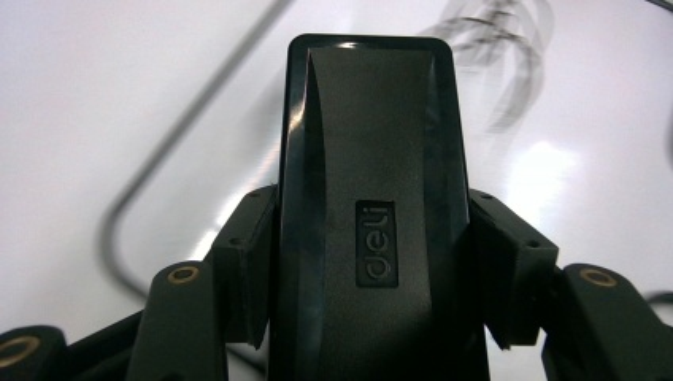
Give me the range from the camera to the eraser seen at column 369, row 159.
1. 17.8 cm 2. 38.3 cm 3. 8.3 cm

3.

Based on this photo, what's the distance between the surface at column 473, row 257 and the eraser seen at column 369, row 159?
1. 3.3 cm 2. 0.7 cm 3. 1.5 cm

1.

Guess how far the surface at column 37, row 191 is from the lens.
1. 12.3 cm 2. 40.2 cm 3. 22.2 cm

1.

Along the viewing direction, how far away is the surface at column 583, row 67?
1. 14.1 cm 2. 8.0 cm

1.

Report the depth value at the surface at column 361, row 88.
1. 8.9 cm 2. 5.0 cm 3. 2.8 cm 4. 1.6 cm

1.

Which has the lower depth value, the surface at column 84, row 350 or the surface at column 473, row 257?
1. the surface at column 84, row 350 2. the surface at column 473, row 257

1.

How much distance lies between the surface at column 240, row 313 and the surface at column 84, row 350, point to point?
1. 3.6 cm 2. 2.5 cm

2.

